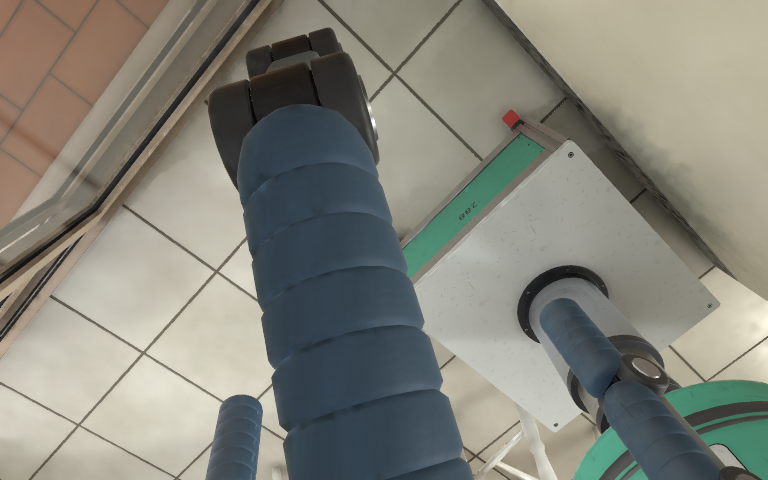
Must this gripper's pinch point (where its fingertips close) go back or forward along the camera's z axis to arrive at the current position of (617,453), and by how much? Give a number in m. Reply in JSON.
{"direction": "forward", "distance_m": 0.424}

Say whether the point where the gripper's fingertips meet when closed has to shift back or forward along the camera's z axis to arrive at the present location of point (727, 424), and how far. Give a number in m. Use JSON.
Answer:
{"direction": "forward", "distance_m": 0.373}

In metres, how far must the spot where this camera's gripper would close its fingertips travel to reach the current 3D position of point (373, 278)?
0.13

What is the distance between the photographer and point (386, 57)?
117.1 cm

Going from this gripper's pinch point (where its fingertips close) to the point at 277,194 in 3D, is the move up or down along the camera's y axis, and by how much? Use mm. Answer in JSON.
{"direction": "up", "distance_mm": 20}

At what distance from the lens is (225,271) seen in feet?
4.46

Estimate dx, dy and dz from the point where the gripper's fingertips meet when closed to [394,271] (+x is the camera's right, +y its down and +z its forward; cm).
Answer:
(0.4, -1.2, -12.6)

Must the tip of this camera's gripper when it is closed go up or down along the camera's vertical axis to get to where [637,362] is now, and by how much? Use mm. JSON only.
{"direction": "down", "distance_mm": 23}

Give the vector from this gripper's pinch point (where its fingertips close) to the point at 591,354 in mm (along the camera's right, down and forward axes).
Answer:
(69, 22, -13)

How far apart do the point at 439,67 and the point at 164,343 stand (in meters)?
1.05

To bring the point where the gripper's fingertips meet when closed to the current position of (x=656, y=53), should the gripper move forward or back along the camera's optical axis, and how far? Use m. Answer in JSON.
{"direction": "forward", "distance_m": 0.454}

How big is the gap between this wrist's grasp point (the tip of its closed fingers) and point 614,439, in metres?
0.57

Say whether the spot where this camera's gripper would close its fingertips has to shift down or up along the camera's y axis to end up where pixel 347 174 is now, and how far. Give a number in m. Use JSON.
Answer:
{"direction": "up", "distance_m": 0.022}

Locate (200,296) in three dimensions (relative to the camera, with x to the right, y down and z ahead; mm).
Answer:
(-500, 154, 1384)

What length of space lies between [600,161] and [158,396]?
4.619ft

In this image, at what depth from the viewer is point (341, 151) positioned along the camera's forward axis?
0.174 feet

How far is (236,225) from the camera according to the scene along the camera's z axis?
1310mm

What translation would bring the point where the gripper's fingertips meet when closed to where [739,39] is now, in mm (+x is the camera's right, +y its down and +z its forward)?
(328, -198, 290)

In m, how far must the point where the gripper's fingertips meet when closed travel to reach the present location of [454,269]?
0.88

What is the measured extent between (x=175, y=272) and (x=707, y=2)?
126.6cm
